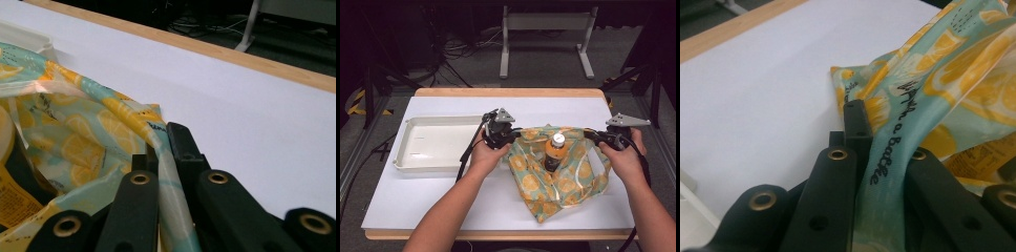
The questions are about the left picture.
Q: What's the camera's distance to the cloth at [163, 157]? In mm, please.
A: Approx. 83 millimeters
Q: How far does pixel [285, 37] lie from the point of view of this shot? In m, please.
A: Approx. 1.760 meters
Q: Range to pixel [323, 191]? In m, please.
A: Approx. 0.225 meters
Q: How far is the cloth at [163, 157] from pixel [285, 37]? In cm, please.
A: Approx. 199.8 centimeters
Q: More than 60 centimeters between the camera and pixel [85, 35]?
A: No
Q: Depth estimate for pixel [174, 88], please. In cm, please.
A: Approx. 31.6 centimeters
